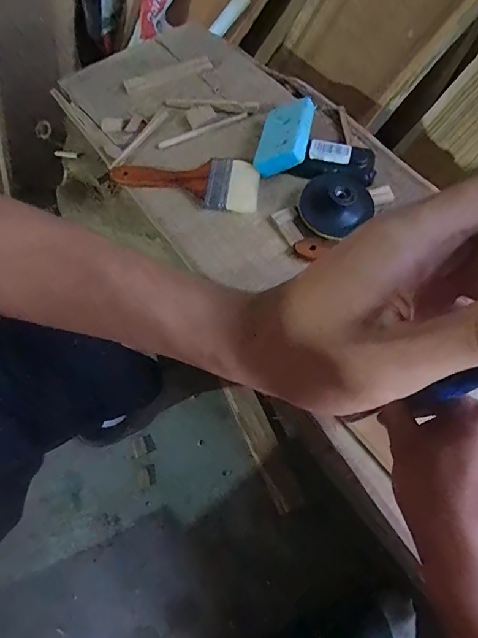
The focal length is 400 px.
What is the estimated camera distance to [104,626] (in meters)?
0.552

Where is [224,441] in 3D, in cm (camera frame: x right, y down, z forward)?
(-2.4, 20.5, 67.4)

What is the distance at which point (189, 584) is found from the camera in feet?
1.928

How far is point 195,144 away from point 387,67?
1.115 ft

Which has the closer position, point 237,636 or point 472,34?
point 237,636

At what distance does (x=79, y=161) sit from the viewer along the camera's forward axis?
0.706 meters

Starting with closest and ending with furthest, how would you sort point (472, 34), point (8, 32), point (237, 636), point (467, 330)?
point (467, 330), point (237, 636), point (472, 34), point (8, 32)

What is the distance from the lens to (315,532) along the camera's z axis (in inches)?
23.93

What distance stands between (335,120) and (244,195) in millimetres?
189

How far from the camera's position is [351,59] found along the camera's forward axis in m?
0.652

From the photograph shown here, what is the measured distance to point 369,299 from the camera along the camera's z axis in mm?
137

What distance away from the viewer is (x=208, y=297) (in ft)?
0.616

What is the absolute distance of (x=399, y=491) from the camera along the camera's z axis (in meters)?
0.254

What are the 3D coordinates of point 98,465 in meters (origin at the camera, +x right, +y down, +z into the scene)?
(-0.223, 0.234, 0.643)

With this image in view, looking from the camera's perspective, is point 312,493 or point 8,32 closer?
point 312,493

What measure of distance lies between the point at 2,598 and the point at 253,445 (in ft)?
1.334

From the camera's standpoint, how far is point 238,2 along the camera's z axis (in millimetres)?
711

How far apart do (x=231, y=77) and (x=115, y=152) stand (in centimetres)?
20.1

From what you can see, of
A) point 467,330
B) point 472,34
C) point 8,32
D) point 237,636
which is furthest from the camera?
point 8,32

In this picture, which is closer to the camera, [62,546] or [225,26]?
[62,546]

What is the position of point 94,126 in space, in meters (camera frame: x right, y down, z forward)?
(-0.195, -0.260, 0.545)

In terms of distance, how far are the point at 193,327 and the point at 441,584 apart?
0.189m

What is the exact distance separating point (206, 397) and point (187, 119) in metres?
0.431
